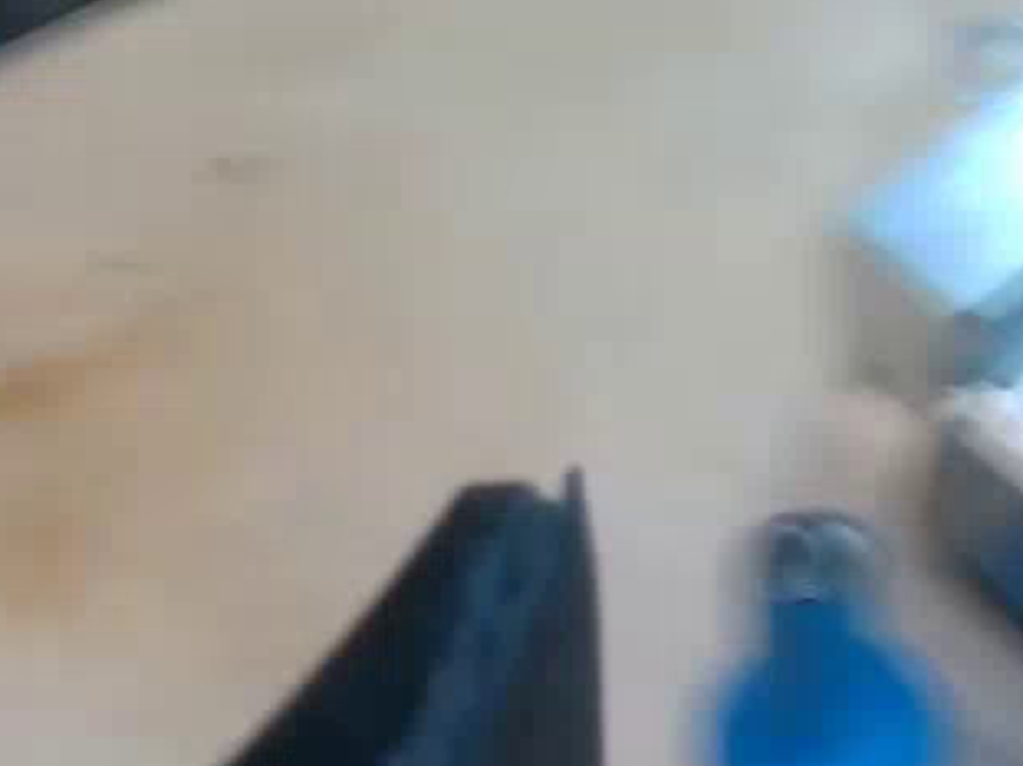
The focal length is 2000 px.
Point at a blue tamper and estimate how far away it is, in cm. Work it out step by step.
Position in the image: (830, 721)
Endpoints: (743, 665), (941, 712)
Apparent span = sqrt((941 - 743)^2 + (712 - 665)^2) = 204 px
Physical span: about 4.4 cm
Depth = focal length * physical span / apparent span = 2000 * 4.4 / 204 = 43.1 cm
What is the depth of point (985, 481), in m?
0.43
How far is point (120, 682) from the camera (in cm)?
46.4
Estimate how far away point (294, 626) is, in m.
0.47
